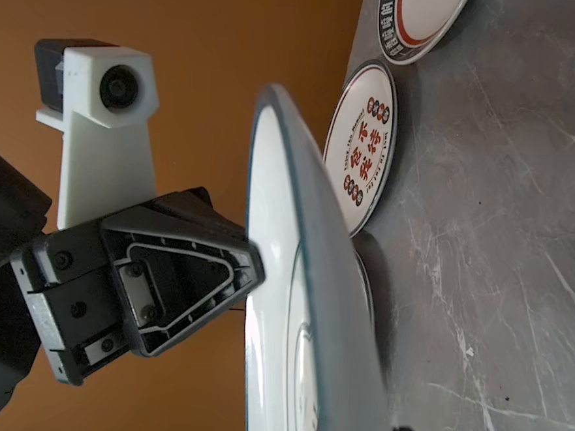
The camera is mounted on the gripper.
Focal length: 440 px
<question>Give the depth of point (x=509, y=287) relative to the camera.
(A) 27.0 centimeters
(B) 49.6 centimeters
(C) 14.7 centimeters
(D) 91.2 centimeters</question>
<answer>(A) 27.0 centimeters</answer>
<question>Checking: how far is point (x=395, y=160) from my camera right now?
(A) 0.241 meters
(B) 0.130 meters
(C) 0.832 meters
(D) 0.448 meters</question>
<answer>(D) 0.448 meters</answer>
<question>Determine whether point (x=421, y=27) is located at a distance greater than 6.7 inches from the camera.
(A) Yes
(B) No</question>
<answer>(A) Yes</answer>
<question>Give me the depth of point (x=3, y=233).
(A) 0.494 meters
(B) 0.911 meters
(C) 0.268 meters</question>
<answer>(C) 0.268 meters</answer>
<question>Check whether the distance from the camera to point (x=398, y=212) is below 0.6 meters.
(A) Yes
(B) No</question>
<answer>(A) Yes</answer>
